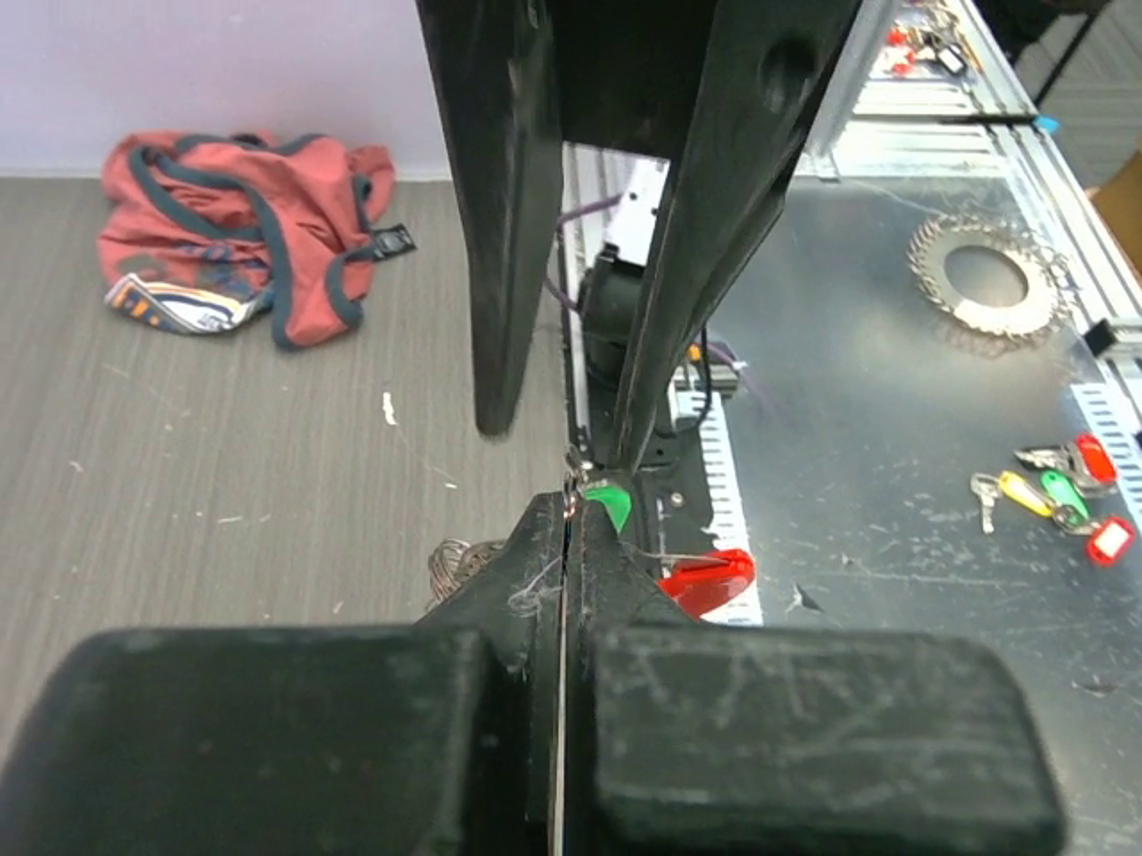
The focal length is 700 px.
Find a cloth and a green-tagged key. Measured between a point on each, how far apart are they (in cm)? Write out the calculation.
Cloth: at (227, 227), depth ≈ 62.7 cm
Green-tagged key: at (1057, 485), depth ≈ 58.9 cm
Offset in the image plane ≈ 76.1 cm
Depth offset = 62.7 − 58.9 = 3.8 cm
Straight-line distance = √(offset in the image plane² + depth offset²) = √(76.1² + 3.8²) = 76.2 cm
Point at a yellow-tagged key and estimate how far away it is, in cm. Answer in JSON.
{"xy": [1017, 489], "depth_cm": 58.5}
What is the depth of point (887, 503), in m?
0.575
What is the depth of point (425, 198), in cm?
71.7
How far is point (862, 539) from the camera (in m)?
0.558
